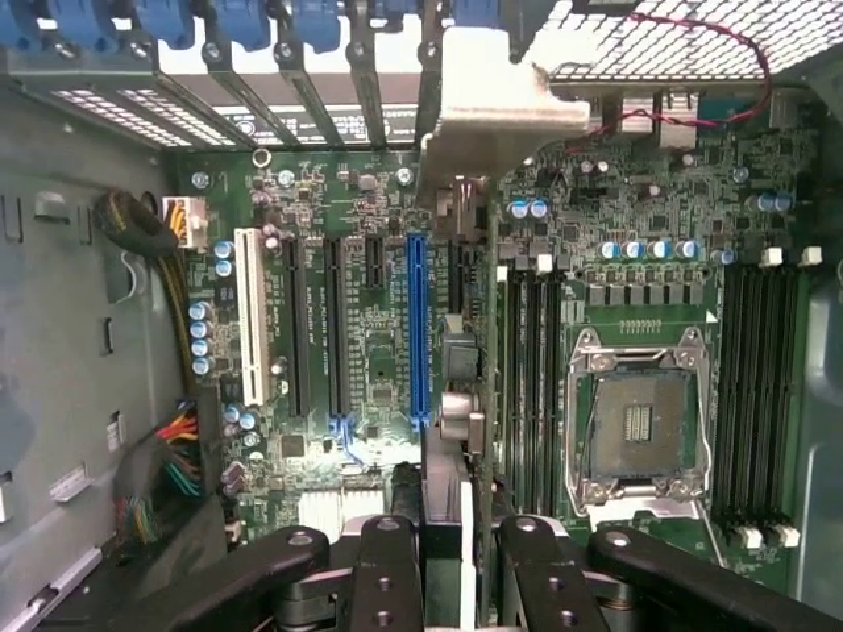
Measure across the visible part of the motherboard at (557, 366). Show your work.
Real size ≈ 30.1 cm
Edges: (215, 389), (794, 351)
Size in pixels = √((794 - 215)² + (389 - 351)²) = 580 px
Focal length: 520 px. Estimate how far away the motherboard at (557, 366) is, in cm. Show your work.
Distance = focal length · real size / size in pixels = 520 · 30.1 / 580 = 27.0 cm
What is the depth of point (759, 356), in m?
0.270
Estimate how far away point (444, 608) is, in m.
0.108
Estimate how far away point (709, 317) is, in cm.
26.9
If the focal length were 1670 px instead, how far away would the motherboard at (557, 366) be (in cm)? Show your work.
Distance = focal length · real size / size in pixels = 1670 · 30.1 / 580 = 86.7 cm
